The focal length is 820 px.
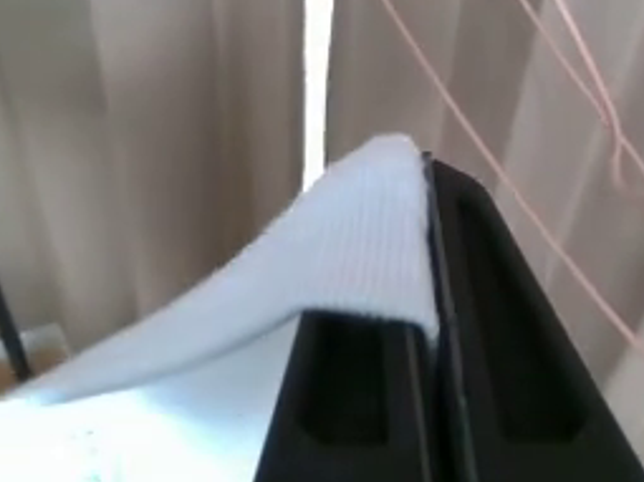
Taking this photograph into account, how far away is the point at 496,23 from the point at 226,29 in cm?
29.3

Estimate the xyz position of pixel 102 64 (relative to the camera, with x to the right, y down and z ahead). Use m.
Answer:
(-0.224, -0.181, 0.844)

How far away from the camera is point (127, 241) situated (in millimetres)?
1064

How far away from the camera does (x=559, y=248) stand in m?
0.91

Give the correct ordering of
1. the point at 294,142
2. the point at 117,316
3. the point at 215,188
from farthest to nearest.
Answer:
the point at 117,316
the point at 215,188
the point at 294,142

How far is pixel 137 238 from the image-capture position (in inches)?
41.69

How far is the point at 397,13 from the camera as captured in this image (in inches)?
28.20

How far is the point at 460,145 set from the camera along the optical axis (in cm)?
82.7

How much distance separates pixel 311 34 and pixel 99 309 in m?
0.72

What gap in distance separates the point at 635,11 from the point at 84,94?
23.59 inches

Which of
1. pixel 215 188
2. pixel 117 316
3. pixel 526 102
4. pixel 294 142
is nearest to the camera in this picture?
pixel 526 102

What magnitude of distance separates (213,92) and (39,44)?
19.5 cm

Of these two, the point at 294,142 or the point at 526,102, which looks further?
the point at 294,142

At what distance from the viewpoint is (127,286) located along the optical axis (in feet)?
4.07

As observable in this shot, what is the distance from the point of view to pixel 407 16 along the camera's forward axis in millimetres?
721

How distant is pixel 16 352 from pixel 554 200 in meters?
0.68

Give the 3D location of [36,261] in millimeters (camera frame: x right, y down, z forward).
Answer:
(-437, 31, 1277)

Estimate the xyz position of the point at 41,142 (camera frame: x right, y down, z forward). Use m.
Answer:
(-0.347, -0.123, 1.030)

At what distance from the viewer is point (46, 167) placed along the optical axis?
1069 mm

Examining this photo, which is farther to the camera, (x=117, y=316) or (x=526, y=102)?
(x=117, y=316)

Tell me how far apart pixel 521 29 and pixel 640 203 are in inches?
9.68

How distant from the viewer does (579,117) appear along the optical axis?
75.6 centimetres
